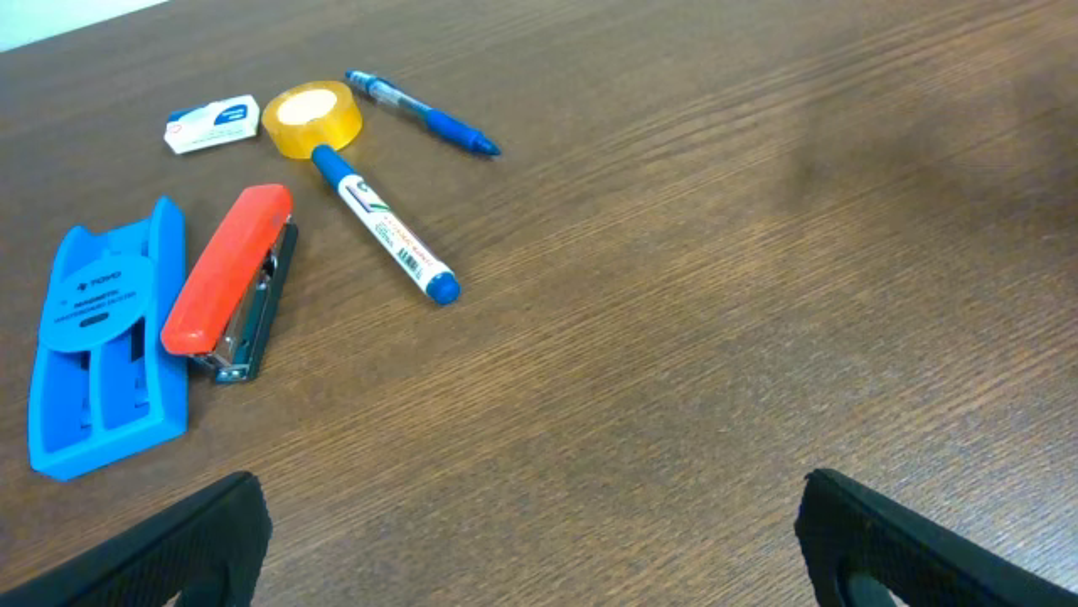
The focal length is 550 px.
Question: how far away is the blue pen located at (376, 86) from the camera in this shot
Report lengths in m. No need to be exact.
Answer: 0.35 m.

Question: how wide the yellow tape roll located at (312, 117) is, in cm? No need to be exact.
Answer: 5 cm.

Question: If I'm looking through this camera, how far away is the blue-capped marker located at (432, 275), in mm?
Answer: 249 mm.

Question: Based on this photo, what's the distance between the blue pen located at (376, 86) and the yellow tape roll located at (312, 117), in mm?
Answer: 51 mm.

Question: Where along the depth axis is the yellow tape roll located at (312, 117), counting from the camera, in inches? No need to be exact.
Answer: 13 in.

